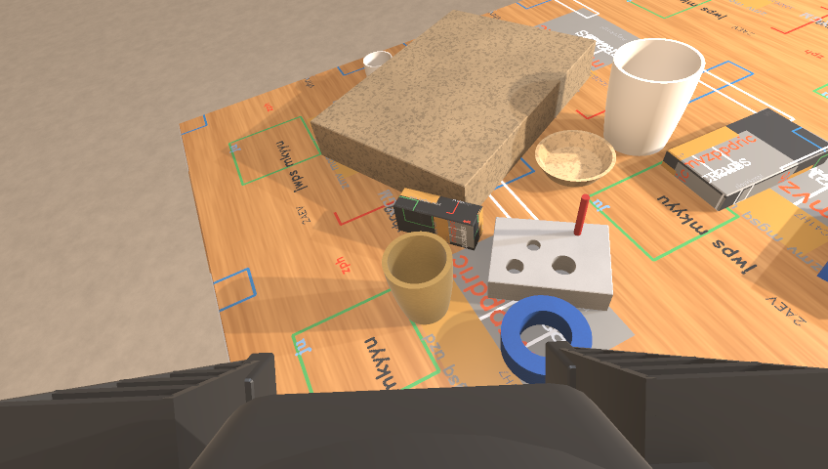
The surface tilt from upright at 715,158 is 90°.
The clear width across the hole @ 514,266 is 1.3 cm.
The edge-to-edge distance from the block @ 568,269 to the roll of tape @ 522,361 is 0.5 cm.
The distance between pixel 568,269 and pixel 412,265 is 11.2 cm.
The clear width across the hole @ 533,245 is 1.0 cm.
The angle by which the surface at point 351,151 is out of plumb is 0°.
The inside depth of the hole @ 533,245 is 0.6 cm.
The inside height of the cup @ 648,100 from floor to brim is 6.9 cm.
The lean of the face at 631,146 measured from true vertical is 8°.
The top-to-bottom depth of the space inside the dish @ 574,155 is 1.1 cm.
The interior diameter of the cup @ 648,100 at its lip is 6.0 cm.
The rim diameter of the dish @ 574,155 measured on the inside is 6.0 cm.
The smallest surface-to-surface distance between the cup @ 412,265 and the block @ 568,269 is 2.4 cm.
